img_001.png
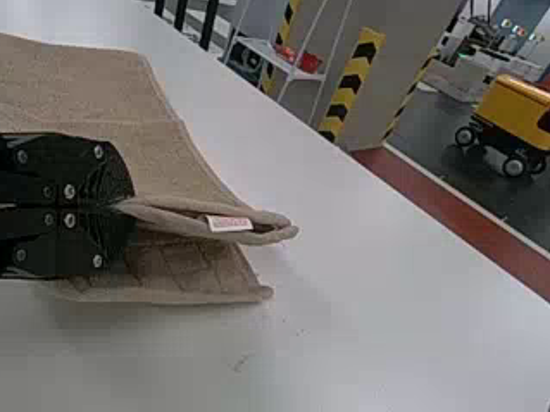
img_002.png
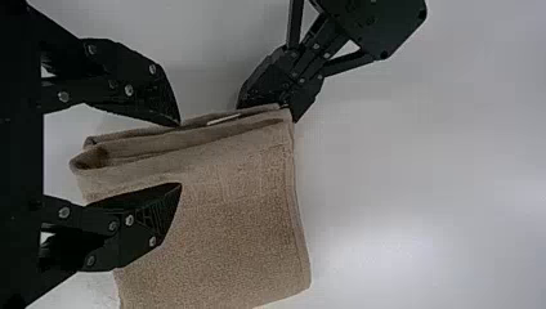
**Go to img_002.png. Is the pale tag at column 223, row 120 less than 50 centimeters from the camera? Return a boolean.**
True

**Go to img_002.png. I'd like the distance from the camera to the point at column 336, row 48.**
21.8 centimeters.

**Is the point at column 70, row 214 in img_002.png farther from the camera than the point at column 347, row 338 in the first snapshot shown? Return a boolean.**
False

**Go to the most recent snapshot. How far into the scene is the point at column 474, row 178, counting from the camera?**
36.3 centimeters.

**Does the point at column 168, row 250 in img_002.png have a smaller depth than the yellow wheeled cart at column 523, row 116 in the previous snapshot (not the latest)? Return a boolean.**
True

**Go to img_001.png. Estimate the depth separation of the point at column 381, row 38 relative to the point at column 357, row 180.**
164.2 centimeters.

